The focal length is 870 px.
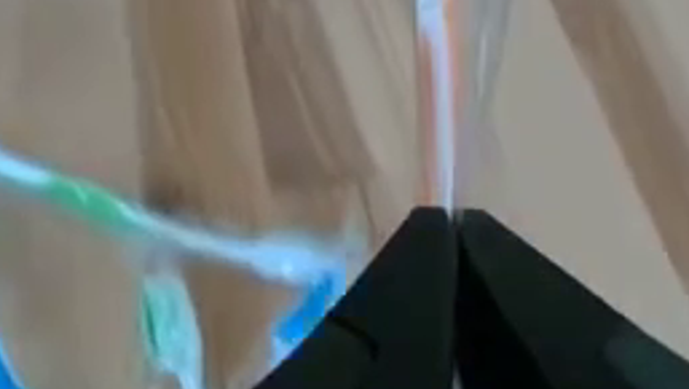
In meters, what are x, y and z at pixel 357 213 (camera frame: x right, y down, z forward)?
(0.005, 0.006, 0.308)

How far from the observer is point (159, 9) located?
13.86 inches

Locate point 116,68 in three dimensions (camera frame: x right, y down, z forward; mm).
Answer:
(-88, -49, 335)

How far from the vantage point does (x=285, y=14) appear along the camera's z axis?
0.35 m

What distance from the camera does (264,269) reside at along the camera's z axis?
296 millimetres

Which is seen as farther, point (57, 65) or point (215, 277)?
point (57, 65)

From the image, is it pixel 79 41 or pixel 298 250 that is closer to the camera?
pixel 298 250

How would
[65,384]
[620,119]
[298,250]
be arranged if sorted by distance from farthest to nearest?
[620,119] → [298,250] → [65,384]

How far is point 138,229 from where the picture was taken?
30.0cm

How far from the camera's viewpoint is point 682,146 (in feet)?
1.07

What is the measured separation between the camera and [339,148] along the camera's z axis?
1.055 ft

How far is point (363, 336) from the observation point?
0.237 feet

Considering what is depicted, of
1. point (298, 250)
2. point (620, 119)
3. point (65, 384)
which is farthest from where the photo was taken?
point (620, 119)

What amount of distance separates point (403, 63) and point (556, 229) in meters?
0.09

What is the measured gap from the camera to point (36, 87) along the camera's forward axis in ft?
1.08

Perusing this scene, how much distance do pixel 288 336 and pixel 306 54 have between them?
117 millimetres

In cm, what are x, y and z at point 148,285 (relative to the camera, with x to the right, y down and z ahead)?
(-6.4, 2.9, 29.0)

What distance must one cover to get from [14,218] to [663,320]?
22.1cm

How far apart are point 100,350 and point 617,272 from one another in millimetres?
173

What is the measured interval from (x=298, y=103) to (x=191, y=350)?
10.2 cm

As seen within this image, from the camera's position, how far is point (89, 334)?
0.28 m

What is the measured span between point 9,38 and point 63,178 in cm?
7.2
